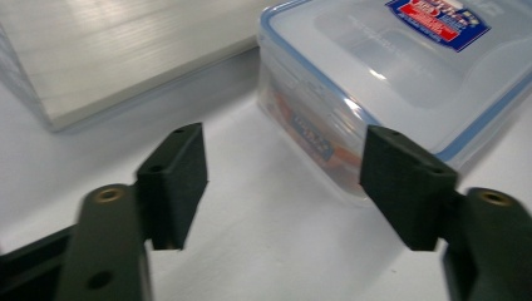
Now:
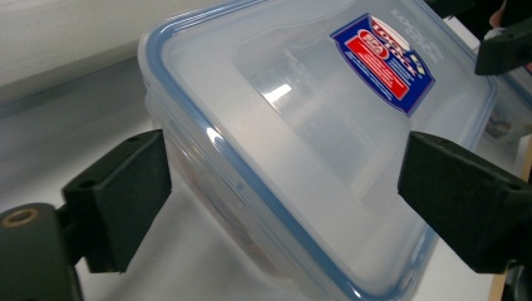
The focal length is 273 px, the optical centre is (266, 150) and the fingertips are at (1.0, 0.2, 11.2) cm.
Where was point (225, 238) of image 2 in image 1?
[308, 164]
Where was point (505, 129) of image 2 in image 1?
out of view
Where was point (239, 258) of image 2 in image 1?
[318, 180]
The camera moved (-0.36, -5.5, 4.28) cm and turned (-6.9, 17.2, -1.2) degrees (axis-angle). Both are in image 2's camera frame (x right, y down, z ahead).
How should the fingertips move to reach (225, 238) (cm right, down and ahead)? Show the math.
Same point in image 1: (308, 164)
Lens distortion: small
With the camera's turn undone = (308, 164) rotated by (6.9, -17.2, 1.2) degrees = (225, 131)
Shift in y = 131 - 238 = -107 px
Pixels from centre = 131 - 150 = -19 px
Depth = (focal length × move down - pixels from centre × move ahead) / shift = (273 × (-5.5) - (-19) × 4.28) / (-107) = (-1501.5 - (-81.32)) / (-107) = -1420.18 / (-107) = 13.3 cm
Right of the camera = (x - centre x) × depth / focal length = (225 - 266) × 13.3 / 273 = -2.0 cm
Down from the camera = (y - centre y) × depth / focal length = (238 - 150) × 13.3 / 273 = 4.3 cm
Offset = (right, down, depth) - fingertips = (-2.0, 4.3, 13.3) - (1.0, 0.2, 11.2) = (-3.0, 4.1, 2.1) cm
Between the fingers? no
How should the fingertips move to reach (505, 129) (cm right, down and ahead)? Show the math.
Same point in image 1: out of view, so can't triangulate
Estimated depth ≈ 26.0 cm
Right of the camera ≈ 23.0 cm
Down from the camera ≈ -2.0 cm
Offset = (right, down, depth) - fingertips = (23.0, -2.0, 26.0) - (1.0, 0.2, 11.2) = (22.0, -2.2, 14.8) cm
Between the fingers? no
